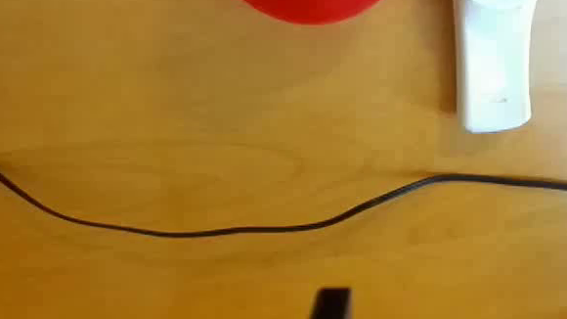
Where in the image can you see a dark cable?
(199,234)

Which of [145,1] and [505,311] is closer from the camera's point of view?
[145,1]

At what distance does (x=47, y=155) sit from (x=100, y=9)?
4.04 inches

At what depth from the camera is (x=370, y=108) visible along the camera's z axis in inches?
19.27

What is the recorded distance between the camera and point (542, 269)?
21.45 inches

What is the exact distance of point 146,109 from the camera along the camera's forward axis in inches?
19.29

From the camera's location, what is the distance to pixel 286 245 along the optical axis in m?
0.528

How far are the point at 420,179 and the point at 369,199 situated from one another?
4.0cm

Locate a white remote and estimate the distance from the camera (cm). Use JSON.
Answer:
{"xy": [496, 30], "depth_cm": 44.5}

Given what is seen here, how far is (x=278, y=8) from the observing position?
416 millimetres

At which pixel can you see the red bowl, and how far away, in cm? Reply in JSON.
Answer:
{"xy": [311, 6], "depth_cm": 42.3}

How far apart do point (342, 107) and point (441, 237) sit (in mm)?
128

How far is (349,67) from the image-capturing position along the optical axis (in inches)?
18.86

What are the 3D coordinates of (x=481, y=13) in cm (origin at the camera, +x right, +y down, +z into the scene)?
(12.1, -9.0, 43.7)

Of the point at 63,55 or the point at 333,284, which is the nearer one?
the point at 63,55

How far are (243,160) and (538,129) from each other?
210mm

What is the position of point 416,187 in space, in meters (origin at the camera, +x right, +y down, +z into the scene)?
(0.094, 0.019, 0.502)

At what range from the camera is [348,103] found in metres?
0.488

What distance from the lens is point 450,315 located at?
1.829 ft
